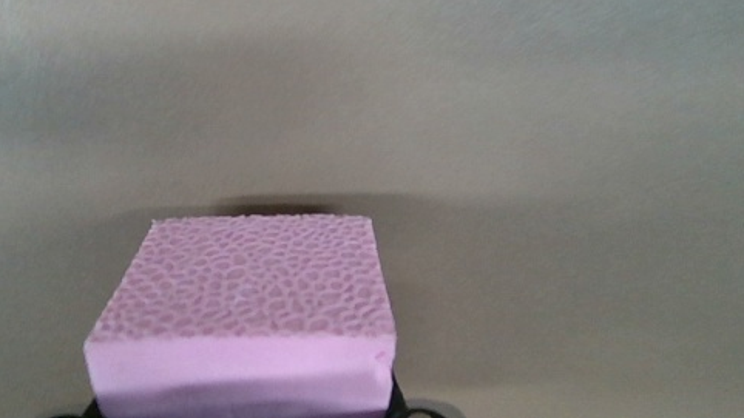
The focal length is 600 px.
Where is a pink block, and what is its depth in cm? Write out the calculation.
Pixel: (240, 349)
Edges: (88, 364), (391, 364)
Apparent size = 391 - 88 = 303 px
True size ≈ 5.7 cm
Distance from the camera = focal length * true size / apparent size = 600 * 5.7 / 303 = 11.3 cm
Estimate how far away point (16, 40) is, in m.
0.18
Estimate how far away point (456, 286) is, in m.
0.19
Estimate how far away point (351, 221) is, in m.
0.16
